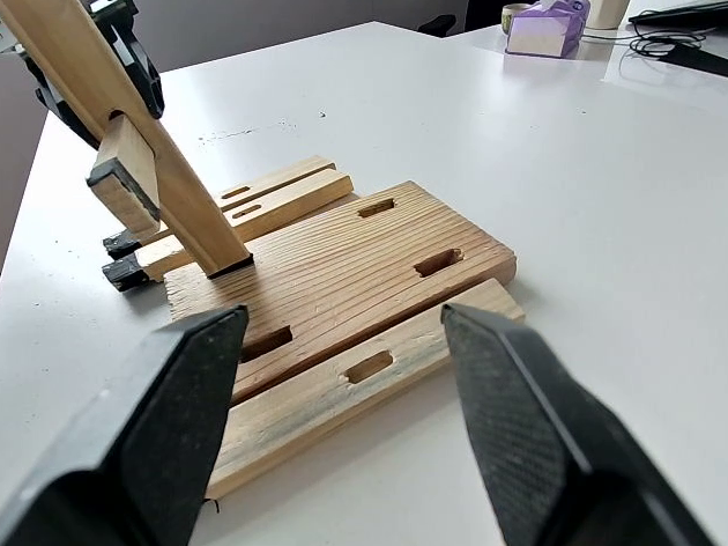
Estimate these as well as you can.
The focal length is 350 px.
I want to know how far the spot at 611,104 is from the camera.
Approximately 44.5 centimetres.
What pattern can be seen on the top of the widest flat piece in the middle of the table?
It has fine, dark wood-grain lines running across it.
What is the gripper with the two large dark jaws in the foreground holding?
Nothing, its jaws are open
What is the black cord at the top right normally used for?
A cord like that normally carries power or signals to an electronic device.
